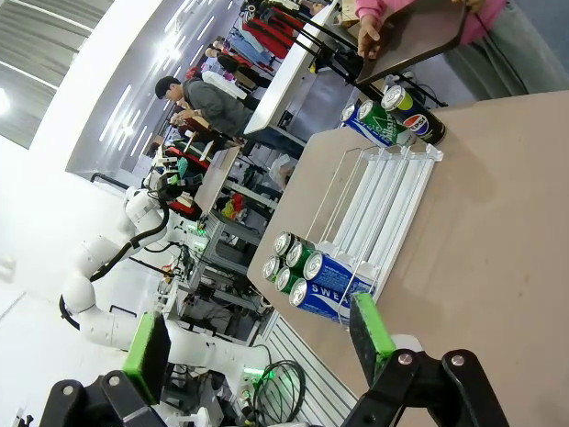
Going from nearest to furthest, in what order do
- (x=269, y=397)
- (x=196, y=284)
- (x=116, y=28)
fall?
(x=269, y=397)
(x=196, y=284)
(x=116, y=28)

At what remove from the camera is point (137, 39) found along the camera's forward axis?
4077 millimetres

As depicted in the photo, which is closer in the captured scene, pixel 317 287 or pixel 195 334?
pixel 317 287

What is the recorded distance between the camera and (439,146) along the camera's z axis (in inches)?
23.92

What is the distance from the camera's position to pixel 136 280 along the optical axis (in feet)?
10.87

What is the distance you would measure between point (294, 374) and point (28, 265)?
4.38m

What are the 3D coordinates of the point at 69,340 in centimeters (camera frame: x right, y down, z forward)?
(-254.7, 148.9, 317.0)

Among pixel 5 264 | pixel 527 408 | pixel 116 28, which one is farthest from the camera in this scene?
pixel 116 28

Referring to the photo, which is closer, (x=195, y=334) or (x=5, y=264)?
(x=195, y=334)

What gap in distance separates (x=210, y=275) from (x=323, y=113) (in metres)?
2.09

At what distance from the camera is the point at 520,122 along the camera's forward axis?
1.451 ft

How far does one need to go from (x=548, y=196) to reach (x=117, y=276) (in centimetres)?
366.8

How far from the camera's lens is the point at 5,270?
133.56 inches

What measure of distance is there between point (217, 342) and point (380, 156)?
751 mm

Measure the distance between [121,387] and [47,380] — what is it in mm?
3677

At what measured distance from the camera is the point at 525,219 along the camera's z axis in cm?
38.4

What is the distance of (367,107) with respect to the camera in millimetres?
656

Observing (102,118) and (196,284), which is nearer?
(196,284)

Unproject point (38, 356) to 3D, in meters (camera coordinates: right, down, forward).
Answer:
(-2.629, 1.516, 2.622)

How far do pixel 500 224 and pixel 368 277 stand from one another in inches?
10.22

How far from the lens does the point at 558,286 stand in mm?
303

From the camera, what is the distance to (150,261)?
132.72 inches

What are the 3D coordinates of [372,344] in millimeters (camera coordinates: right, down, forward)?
(31, 46, 108)
